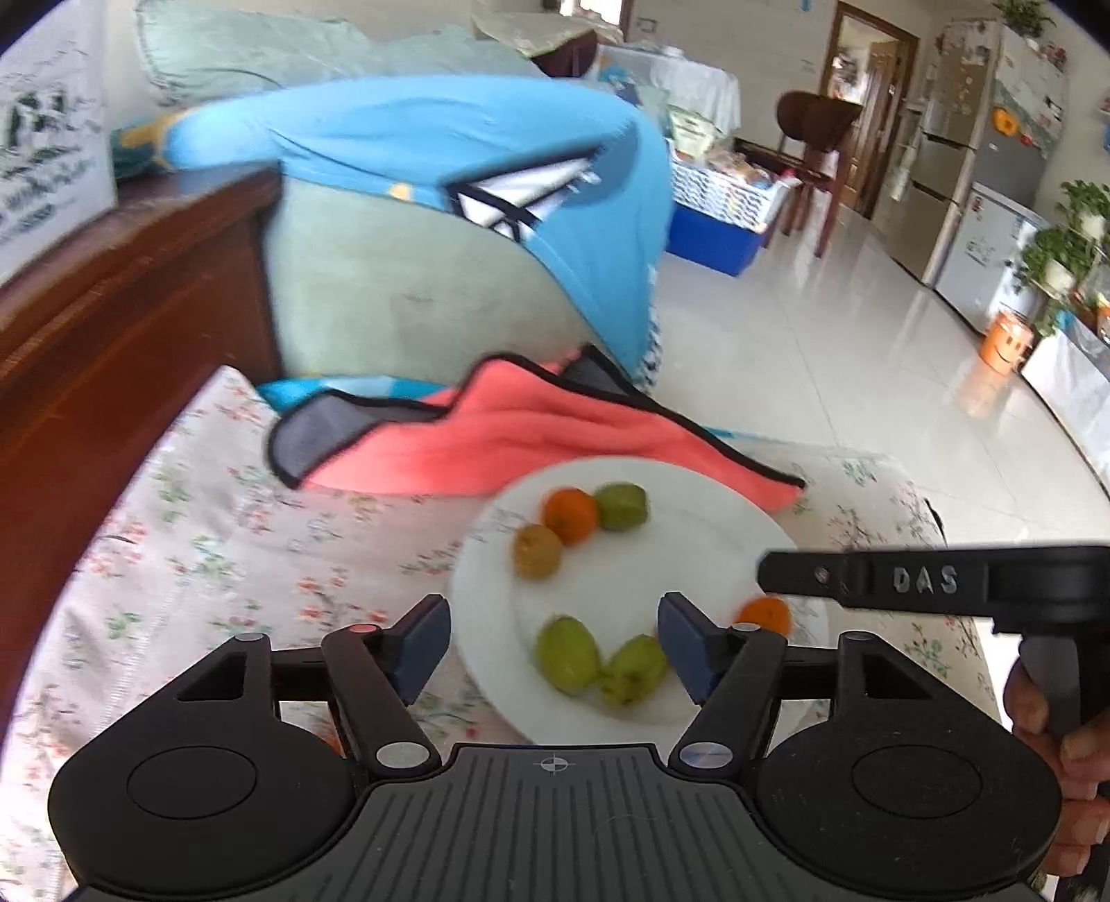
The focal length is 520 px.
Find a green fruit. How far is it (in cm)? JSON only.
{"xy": [568, 659], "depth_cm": 22.0}
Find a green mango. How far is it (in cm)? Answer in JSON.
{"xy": [622, 502], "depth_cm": 29.2}
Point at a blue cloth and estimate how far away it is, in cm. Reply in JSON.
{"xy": [406, 139], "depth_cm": 28.5}
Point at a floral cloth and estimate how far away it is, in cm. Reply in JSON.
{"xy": [206, 552], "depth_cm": 26.0}
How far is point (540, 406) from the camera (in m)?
0.336
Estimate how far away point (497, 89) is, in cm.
26.8
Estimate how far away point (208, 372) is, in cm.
31.0
